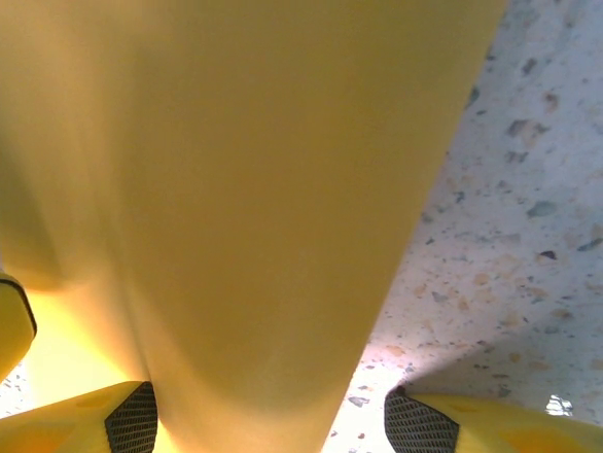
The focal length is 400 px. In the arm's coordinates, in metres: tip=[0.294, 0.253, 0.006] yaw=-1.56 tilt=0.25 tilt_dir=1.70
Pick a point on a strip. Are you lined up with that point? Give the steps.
Strip: at (243, 206)
Spot straight below the gripper: (281, 401)
Offset right in the picture ≈ -0.005 m
Offset up in the picture ≈ 0.048 m
Picture right, in the arm's axes = (cos(yaw), sin(yaw)) = (cos(-1.56), sin(-1.56)) = (0.011, -1.000)
Picture up, in the arm's axes = (-sin(yaw), cos(yaw)) = (1.000, 0.011)
Move = offset right · picture right + offset up · picture up = -0.005 · (0.011, -1.000) + 0.048 · (1.000, 0.011) = (0.048, 0.006) m
Target = tip + move = (0.294, 0.253) + (0.048, 0.006) = (0.342, 0.259) m
Length of the move = √(0.048² + 0.006²) = 0.048 m
Lined up (within 0.02 m)? 0.048 ≥ 0.02, so no
